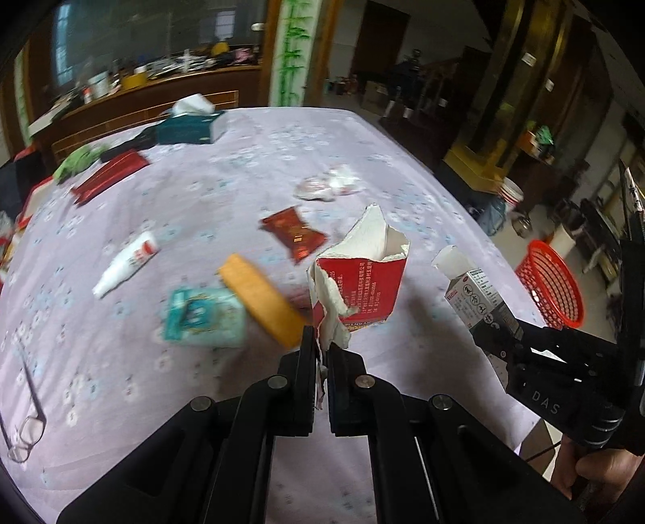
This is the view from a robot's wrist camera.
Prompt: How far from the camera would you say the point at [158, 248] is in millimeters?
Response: 259 millimeters

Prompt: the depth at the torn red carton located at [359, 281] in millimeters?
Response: 110 millimeters

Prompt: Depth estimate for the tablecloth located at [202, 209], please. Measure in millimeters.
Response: 311 millimeters

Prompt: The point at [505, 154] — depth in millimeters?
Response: 1529 millimeters

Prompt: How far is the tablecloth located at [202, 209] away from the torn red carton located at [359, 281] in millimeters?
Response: 286 millimeters

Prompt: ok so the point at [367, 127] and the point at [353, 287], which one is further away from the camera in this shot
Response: the point at [367, 127]

